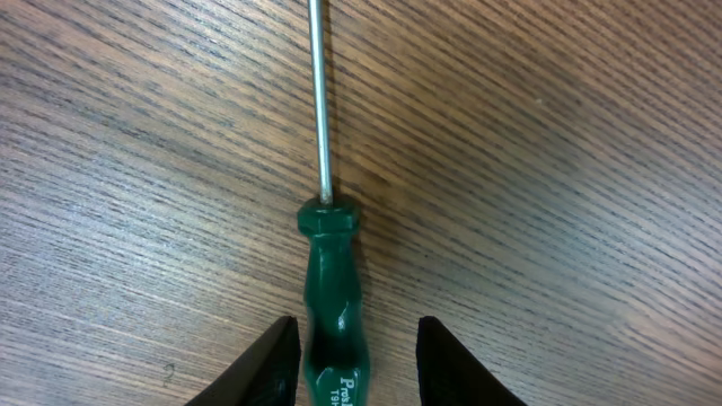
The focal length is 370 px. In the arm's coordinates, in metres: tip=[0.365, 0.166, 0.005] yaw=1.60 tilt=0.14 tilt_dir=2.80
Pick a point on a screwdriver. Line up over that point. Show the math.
Screwdriver: pixel (336, 364)
Where the gripper would land: (358, 326)
Gap right in the picture ≈ -0.005 m
Gap up in the picture ≈ -0.010 m
Picture right, in the arm's axes = (cos(yaw), sin(yaw)) = (cos(1.60), sin(1.60)) = (-0.029, 1.000)
Picture up, in the arm's axes = (-sin(yaw), cos(yaw)) = (-1.000, -0.029)
Move = gap right × picture right + gap up × picture up = -0.005 × (-0.029, 1.000) + (-0.010) × (-1.000, -0.029) = (0.010, -0.005) m
New position = tip + move = (0.365, 0.166) + (0.010, -0.005) = (0.375, 0.161) m
Length of the move = √(0.010² + (-0.005)²) = 0.011 m
Already lined up (within 0.02 m)? 0.011 < 0.02, so yes
